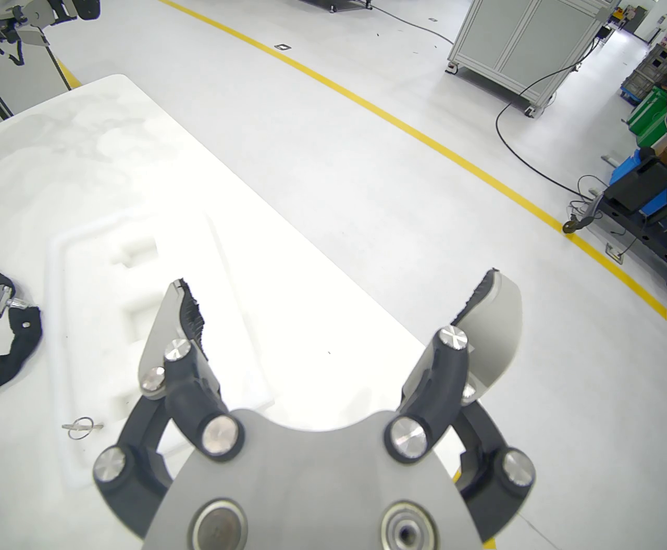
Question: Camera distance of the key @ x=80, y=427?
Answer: Close to 9.9 inches.

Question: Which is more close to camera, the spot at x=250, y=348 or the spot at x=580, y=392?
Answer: The spot at x=250, y=348 is closest.

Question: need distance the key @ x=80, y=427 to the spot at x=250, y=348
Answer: Around 8.0 inches, point to point.

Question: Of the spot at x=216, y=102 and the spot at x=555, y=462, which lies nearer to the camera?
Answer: The spot at x=555, y=462 sits closer.

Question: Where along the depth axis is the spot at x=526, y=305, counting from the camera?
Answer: 42.8 inches or so.

